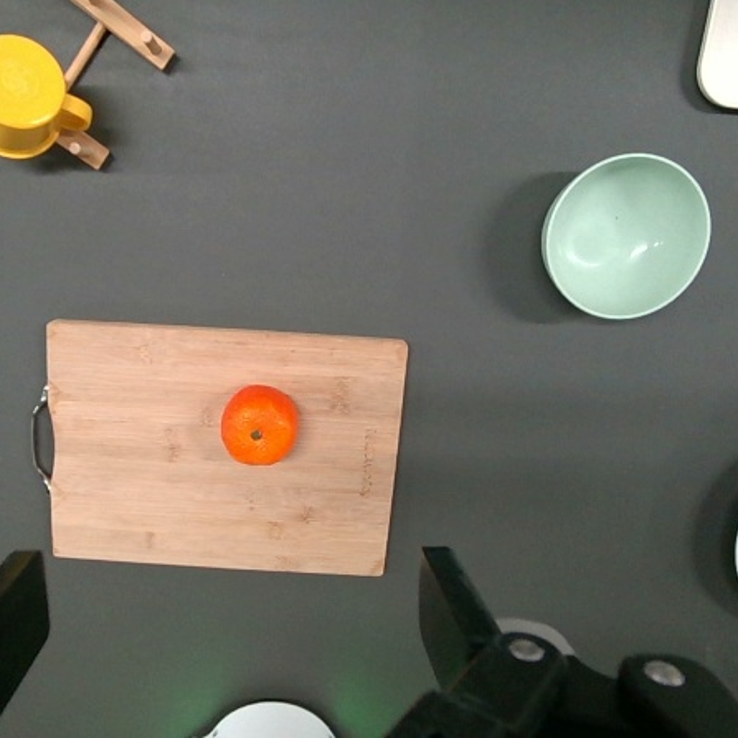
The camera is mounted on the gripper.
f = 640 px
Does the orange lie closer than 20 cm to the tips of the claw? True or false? false
